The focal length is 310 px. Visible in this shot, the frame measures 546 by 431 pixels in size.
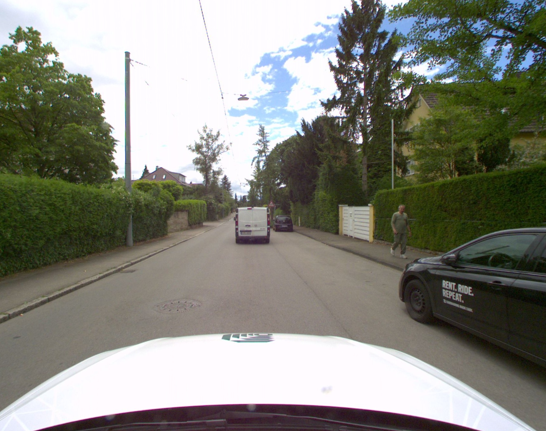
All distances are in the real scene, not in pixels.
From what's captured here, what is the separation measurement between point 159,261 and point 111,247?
3.63 meters

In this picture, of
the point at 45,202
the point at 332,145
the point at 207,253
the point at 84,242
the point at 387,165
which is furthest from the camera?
the point at 387,165

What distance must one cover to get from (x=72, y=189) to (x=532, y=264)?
1058 centimetres

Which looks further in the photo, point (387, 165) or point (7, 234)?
point (387, 165)

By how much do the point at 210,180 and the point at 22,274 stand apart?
50121mm

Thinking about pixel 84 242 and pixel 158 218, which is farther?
pixel 158 218

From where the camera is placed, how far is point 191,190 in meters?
54.4

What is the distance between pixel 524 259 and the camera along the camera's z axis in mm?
3274

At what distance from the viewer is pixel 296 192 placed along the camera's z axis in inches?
1242

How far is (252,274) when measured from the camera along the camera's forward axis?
7874mm

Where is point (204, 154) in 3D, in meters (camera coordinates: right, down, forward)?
(-12.73, -10.82, 55.26)

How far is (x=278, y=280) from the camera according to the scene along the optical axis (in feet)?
23.2

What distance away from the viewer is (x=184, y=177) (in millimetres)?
70598

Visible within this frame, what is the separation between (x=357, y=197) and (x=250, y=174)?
142 ft

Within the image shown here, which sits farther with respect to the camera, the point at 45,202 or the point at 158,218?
the point at 158,218

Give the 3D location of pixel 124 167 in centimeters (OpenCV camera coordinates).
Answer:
(-702, -222, 1399)

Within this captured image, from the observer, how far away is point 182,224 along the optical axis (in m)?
29.4

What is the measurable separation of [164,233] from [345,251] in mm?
12617

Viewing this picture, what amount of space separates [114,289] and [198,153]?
5101cm

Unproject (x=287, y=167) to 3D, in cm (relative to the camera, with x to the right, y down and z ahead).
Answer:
(123, -444, 2957)

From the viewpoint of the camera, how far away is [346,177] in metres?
21.2

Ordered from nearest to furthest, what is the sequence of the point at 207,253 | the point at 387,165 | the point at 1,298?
the point at 1,298, the point at 207,253, the point at 387,165

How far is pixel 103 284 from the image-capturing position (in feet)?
23.4
